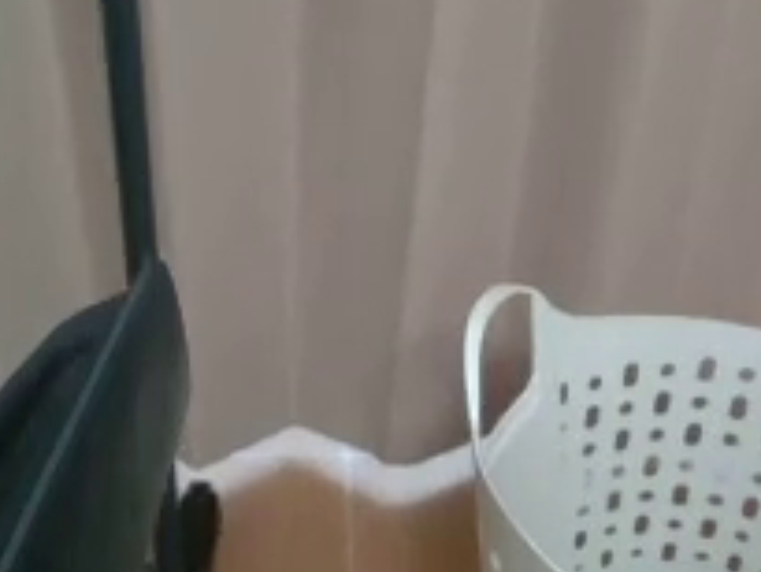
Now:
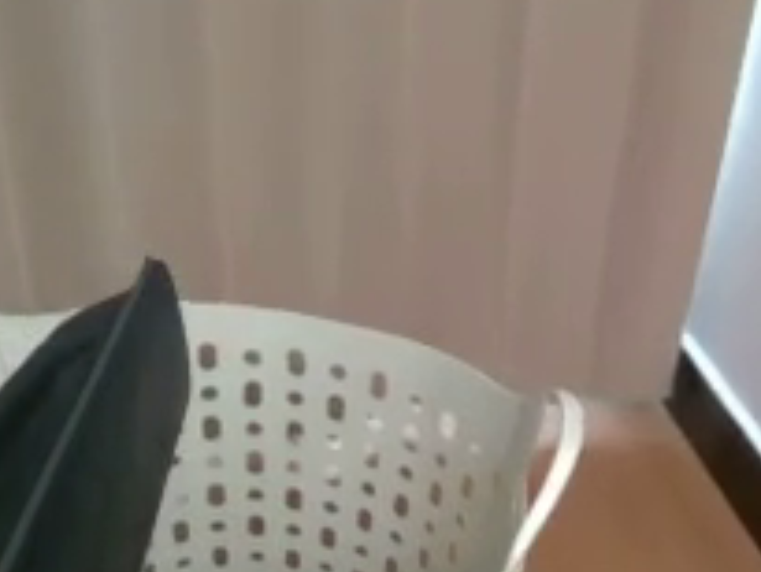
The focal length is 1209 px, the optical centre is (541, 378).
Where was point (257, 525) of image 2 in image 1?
[709, 528]
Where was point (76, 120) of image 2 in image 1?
[604, 147]
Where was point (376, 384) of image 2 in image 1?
out of view
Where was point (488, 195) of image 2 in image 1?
out of view
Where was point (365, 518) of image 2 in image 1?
out of view
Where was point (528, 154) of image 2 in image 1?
out of view
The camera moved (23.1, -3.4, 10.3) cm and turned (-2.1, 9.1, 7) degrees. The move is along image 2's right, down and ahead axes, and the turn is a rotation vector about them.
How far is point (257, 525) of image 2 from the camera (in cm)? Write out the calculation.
Same point in image 1: (709, 528)
Lens distortion: small
Without the rotation = (709, 528) rotated by (2.1, -9.1, -7) degrees = (530, 472)
Disparity in x = 530 - 257 = 273 px
Pixels from centre = 530 - 541 = -11 px
Depth = (focal length * move right - pixels from centre * move ahead) / disparity = (1209 * 23.1 - (-11) * 10.3) / 273 = (27927.9 - (-113.3)) / 273 = 28041.2 / 273 = 102.7 cm
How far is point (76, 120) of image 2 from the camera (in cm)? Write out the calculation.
Same point in image 1: (604, 147)
Lens distortion: small
Without the rotation = (604, 147) rotated by (2.1, -9.1, -7) degrees = (380, 105)
Disparity in x = 380 - 76 = 304 px
Pixels from centre = 380 - 541 = -161 px
Depth = (focal length * move right - pixels from centre * move ahead) / disparity = (1209 * 23.1 - (-161) * 10.3) / 304 = (27927.9 - (-1658.3)) / 304 = 29586.2 / 304 = 97.3 cm
